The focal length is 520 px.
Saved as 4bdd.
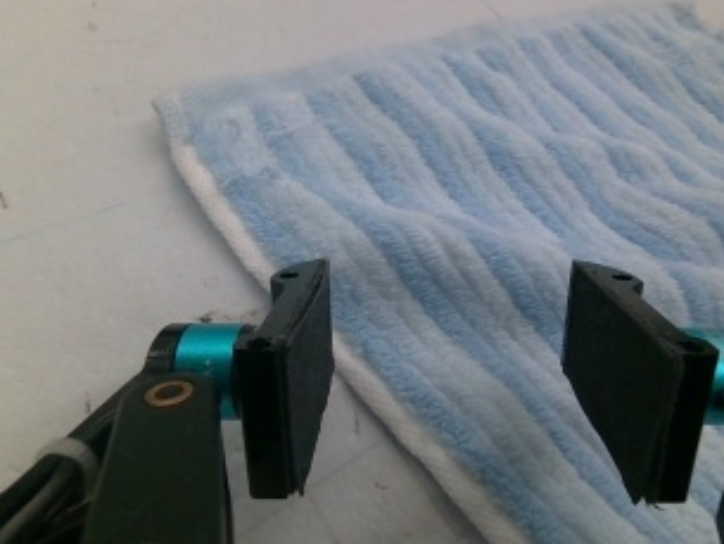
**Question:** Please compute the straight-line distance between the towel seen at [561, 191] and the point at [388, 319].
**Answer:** 3.3 inches

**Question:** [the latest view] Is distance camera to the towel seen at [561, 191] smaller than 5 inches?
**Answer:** no

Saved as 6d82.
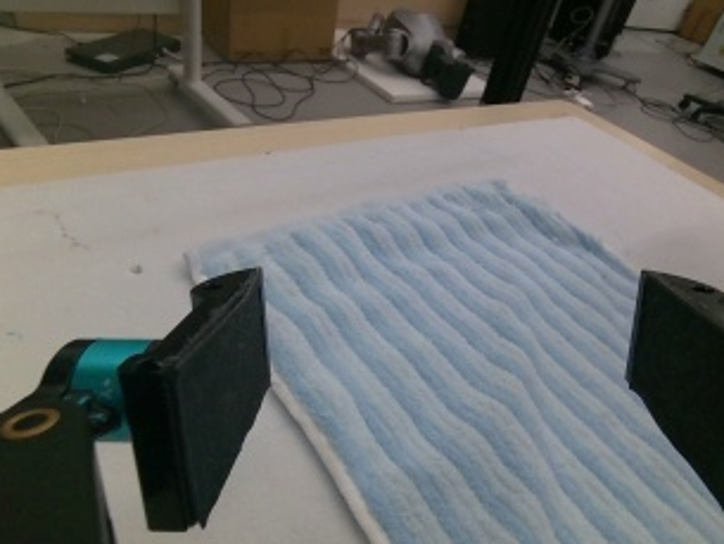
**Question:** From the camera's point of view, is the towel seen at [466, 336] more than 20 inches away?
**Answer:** no

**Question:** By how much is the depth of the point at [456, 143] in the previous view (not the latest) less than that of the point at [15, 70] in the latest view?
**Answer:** 63.2 inches

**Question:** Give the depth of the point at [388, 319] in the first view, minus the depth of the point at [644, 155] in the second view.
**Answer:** -16.8 inches

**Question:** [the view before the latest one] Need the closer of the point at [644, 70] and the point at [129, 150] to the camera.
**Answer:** the point at [129, 150]

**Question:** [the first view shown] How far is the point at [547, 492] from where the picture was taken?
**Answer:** 4.2 inches

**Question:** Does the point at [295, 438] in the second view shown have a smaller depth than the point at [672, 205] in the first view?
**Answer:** no

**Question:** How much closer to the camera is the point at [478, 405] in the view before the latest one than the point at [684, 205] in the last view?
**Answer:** 13.4 inches

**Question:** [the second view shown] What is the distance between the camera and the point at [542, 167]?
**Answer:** 17.8 inches

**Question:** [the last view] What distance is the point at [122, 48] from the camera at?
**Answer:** 77.5 inches

